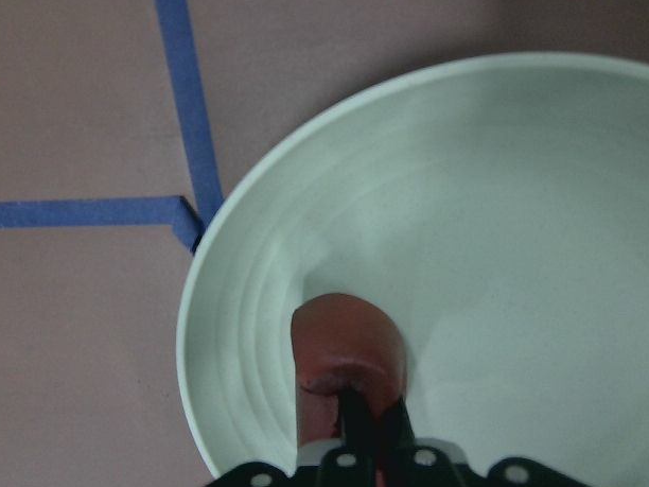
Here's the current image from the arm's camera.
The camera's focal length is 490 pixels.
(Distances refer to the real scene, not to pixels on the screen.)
Point (288, 50) and point (347, 334) sit about 8.6 centimeters from each other.
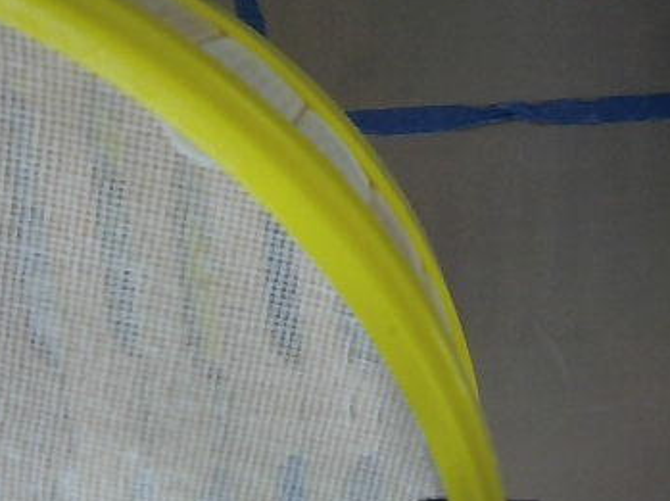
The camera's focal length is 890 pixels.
Point (16, 421) and point (605, 4) sit about 24.7 centimeters from each other.
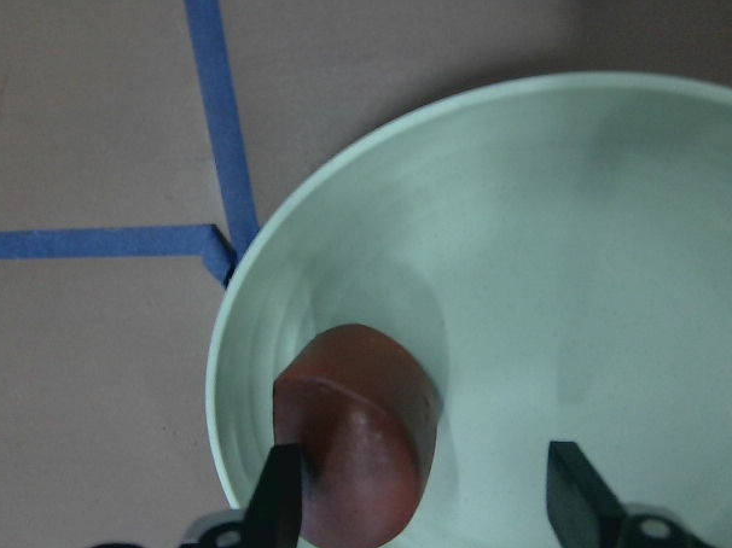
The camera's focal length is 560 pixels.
Point (167, 10) and point (591, 375) sit about 16.0 centimeters from each other.
